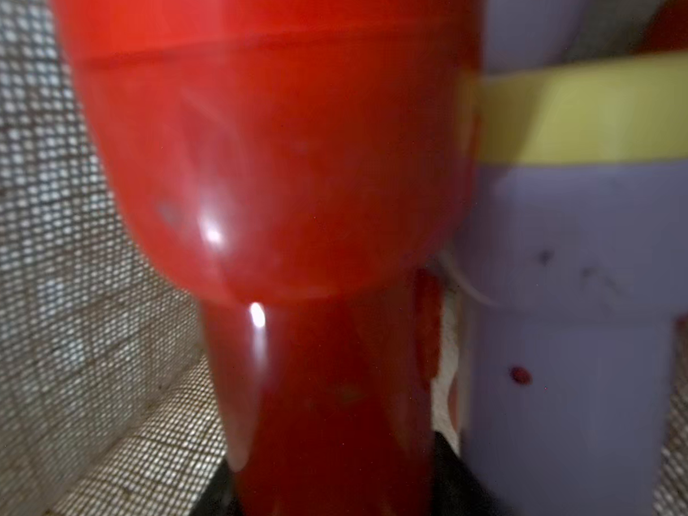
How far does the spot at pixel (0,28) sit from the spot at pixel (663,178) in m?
about 0.099 m

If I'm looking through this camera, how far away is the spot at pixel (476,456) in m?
about 0.072 m

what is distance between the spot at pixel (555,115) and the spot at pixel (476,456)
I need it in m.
about 0.056 m

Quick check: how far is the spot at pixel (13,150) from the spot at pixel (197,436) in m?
about 0.096 m

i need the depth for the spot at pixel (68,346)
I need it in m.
about 0.096 m

